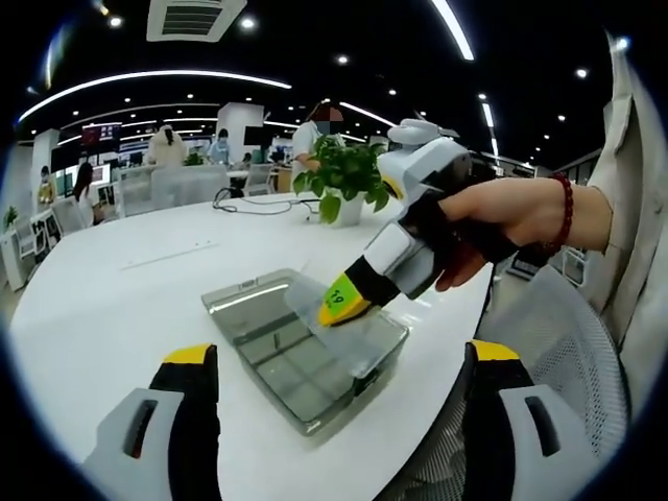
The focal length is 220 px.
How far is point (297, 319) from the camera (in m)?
0.258
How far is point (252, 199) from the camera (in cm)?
105.5
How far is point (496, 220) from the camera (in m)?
0.129
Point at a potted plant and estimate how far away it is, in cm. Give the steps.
Pixel: (347, 182)
Endpoints: (335, 224), (348, 146)
Size in the image = sqrt((348 - 335)**2 + (224 - 146)**2) = 79 px
Physical size ~ 26.3 cm
Depth = focal length * physical size / size in the image = 220 * 26.3 / 79 = 73.2 cm
